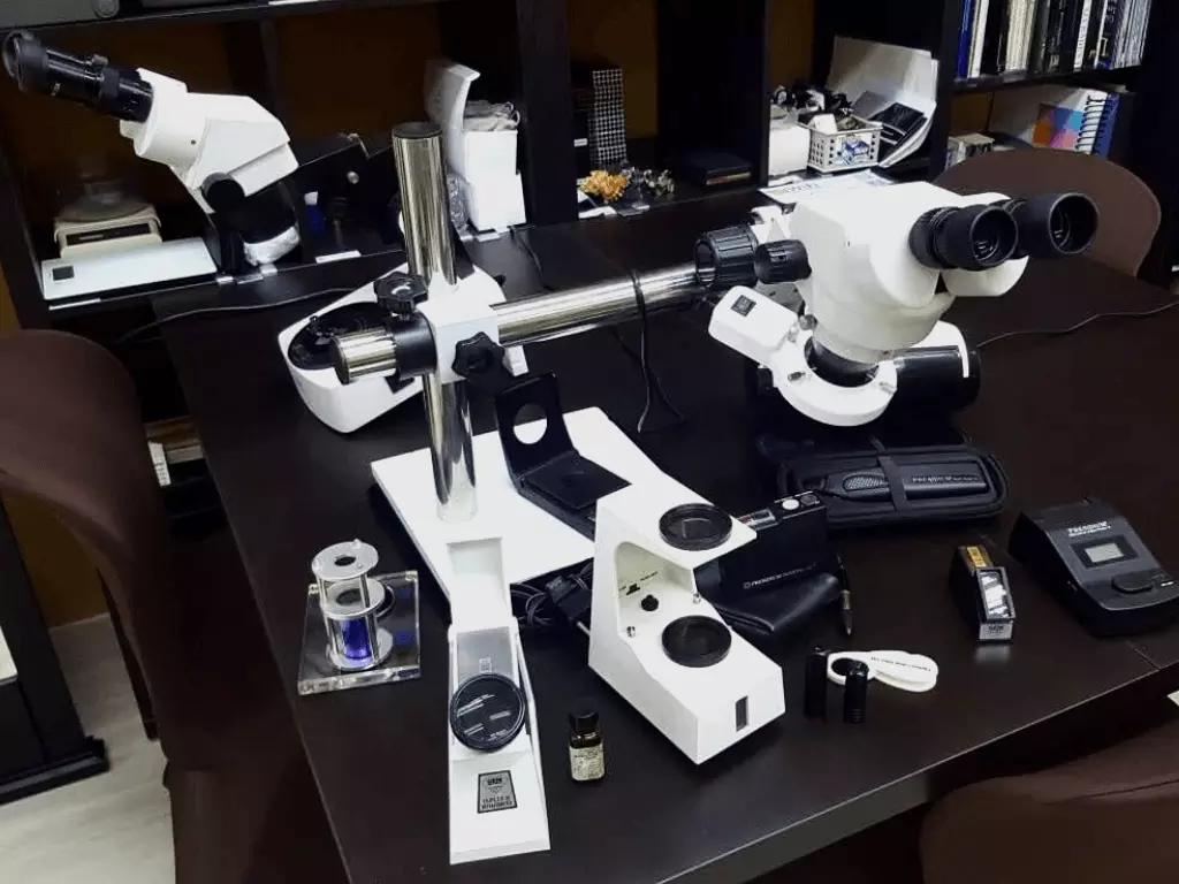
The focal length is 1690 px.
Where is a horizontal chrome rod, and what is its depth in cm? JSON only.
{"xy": [525, 321], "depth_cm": 134.9}
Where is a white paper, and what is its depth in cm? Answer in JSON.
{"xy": [887, 84], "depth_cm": 237.0}
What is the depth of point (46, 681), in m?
2.052
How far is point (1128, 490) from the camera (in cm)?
154.1
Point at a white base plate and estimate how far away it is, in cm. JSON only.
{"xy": [504, 502], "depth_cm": 151.5}
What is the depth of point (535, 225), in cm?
215.8
